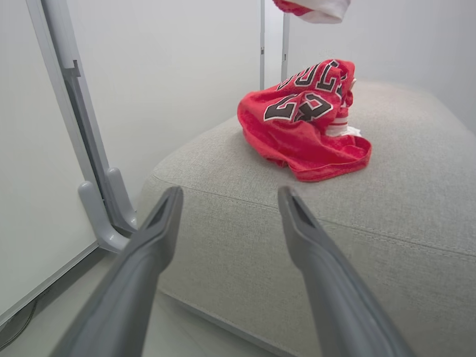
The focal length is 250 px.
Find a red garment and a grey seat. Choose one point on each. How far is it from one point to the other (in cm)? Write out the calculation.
Red garment: pixel (288, 112), depth ≈ 32.2 cm
Grey seat: pixel (437, 228), depth ≈ 23.8 cm
Difference across the image ≈ 18.6 cm
Depth difference = 32.2 − 23.8 = 8.4 cm
Distance = √(difference across the image² + depth difference²) = √(18.6² + 8.4²) = 20.4 cm
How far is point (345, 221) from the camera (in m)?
0.265
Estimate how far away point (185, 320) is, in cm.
52.5
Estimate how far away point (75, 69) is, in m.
0.514
